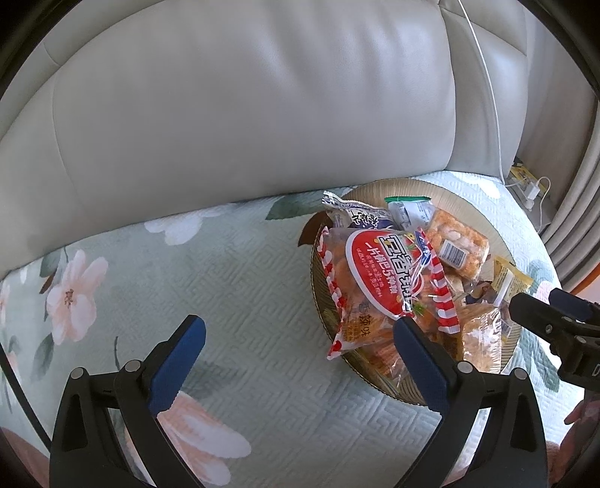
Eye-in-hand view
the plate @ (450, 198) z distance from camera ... 27.0 cm
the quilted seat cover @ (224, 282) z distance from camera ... 27.7 cm
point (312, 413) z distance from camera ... 18.3 cm
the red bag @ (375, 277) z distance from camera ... 15.0 cm
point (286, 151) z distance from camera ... 30.3 cm
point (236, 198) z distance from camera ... 34.9 cm
